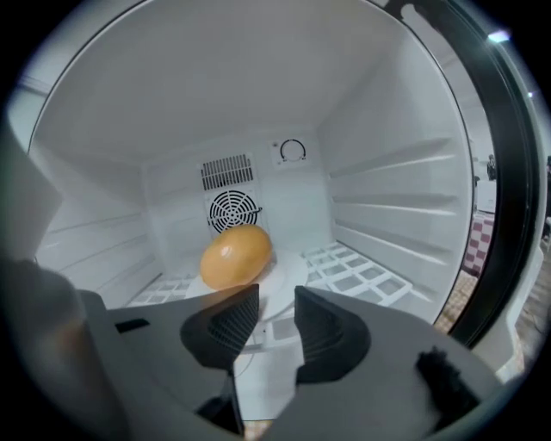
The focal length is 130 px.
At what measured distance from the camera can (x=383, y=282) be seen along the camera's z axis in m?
0.107

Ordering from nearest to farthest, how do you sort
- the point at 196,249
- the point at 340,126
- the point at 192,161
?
the point at 340,126 → the point at 192,161 → the point at 196,249

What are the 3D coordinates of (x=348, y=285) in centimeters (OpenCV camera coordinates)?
(7.5, 6.8, 12.0)

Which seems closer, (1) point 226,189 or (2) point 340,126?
(2) point 340,126

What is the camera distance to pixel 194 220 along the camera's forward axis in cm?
20.7

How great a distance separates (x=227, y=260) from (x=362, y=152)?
0.632 feet

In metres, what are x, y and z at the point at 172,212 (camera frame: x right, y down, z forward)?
(-0.190, -0.016, 0.199)

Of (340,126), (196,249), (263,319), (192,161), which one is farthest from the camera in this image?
(196,249)

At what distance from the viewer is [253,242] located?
133 mm

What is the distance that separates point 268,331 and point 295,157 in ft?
0.798

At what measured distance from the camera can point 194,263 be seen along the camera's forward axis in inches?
8.51

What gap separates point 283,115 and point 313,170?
106 millimetres

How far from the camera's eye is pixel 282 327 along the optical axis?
0.089 meters

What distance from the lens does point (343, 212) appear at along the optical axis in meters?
0.195

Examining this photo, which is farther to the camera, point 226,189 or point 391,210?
point 226,189

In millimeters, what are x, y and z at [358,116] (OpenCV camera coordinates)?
(95, -122, 112)

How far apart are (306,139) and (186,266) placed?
33.0 centimetres

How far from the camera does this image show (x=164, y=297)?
13.2cm

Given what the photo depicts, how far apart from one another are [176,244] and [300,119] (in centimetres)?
30.3

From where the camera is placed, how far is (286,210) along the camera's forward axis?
0.227m

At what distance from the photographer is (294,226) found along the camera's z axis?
0.764 ft

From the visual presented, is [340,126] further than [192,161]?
No

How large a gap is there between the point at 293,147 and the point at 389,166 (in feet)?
0.521
